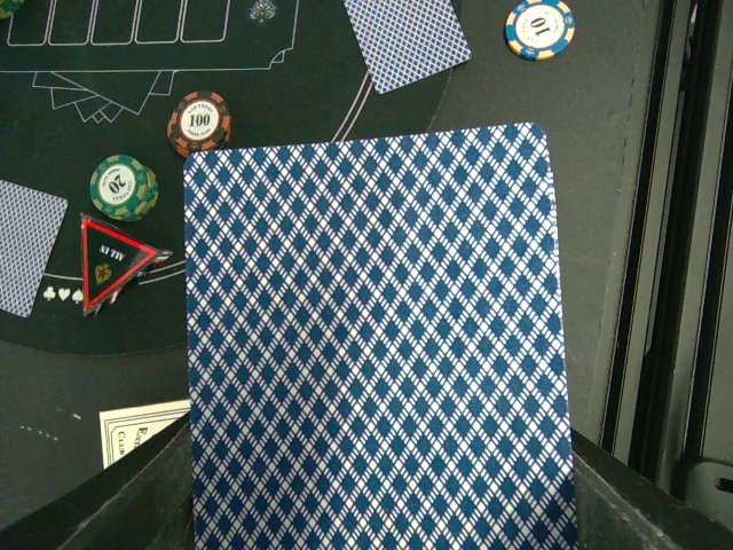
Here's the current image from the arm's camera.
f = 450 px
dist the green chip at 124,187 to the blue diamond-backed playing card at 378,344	27.5 centimetres
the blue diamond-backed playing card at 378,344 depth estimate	7.2 centimetres
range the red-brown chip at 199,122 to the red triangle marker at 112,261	10.5 centimetres
